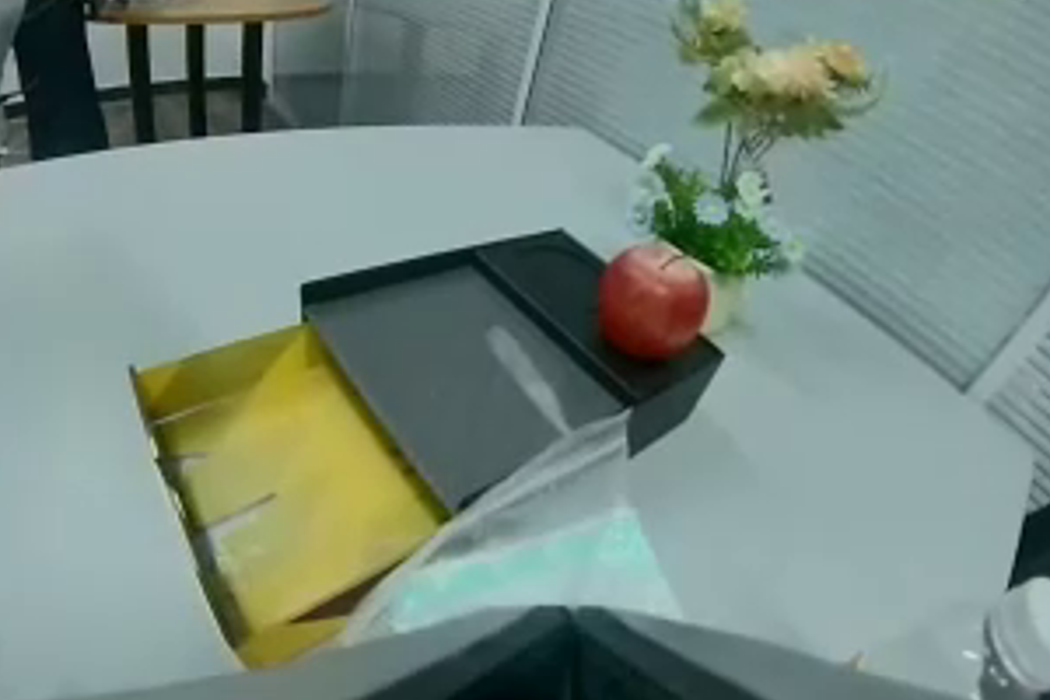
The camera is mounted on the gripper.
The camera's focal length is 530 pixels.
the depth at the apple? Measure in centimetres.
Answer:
Somewhere near 34.3 centimeters.
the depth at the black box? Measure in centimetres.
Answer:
Somewhere near 35.6 centimeters.
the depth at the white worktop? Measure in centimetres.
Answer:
Somewhere near 39.7 centimeters.
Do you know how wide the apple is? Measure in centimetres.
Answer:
Somewhere near 7.8 centimeters.
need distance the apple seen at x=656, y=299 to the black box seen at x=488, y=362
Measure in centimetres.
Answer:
Roughly 12.0 centimeters.
